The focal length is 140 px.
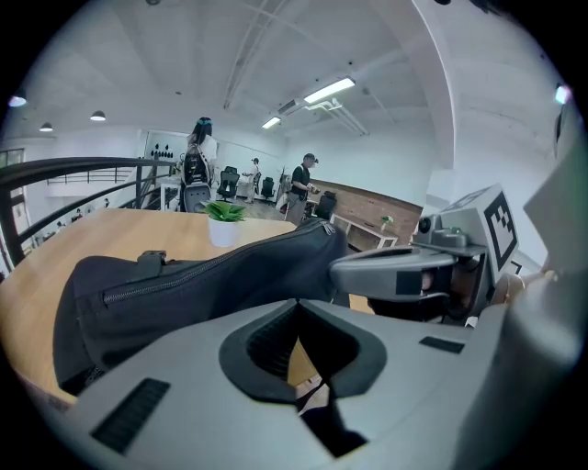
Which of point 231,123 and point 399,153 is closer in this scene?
point 399,153

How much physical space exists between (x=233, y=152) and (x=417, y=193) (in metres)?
5.772

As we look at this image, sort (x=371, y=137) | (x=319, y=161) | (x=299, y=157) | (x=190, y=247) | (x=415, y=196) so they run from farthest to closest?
(x=299, y=157)
(x=319, y=161)
(x=371, y=137)
(x=415, y=196)
(x=190, y=247)

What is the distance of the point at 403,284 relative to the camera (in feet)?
0.274

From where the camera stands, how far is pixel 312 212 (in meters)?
3.852

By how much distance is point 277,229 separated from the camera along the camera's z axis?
753 millimetres

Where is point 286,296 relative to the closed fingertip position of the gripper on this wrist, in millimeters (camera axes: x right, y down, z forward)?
(-20, 36, 74)

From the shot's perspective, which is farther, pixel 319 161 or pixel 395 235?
pixel 319 161

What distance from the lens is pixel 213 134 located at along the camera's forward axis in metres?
4.074

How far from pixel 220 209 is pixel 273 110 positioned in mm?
5148

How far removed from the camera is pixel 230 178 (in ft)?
11.028

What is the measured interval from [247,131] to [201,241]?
231.03 inches

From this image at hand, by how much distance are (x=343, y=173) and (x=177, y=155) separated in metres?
5.519

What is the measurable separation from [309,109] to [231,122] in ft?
11.611

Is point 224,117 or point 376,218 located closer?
point 376,218

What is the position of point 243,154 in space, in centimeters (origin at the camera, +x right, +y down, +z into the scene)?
(-200.6, -305.2, 478.8)

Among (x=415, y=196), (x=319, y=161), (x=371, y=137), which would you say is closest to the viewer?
(x=415, y=196)

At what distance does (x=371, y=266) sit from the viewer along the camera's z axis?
0.097 meters

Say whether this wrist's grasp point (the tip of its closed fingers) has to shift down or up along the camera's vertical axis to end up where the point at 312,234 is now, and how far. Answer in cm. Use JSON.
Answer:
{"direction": "up", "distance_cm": 5.1}

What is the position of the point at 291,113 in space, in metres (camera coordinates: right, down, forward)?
(-0.076, -2.968, 2.803)

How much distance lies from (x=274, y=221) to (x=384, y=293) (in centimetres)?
81.8

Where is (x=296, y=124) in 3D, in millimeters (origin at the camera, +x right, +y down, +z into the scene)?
(49, -3528, 3819)

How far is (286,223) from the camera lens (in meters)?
0.911

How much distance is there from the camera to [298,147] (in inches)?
179.78

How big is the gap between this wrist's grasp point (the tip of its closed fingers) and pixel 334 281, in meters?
0.030

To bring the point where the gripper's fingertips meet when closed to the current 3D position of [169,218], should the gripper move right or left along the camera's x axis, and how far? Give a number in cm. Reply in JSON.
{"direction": "left", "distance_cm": 57.7}

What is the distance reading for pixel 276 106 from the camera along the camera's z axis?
11.074ft
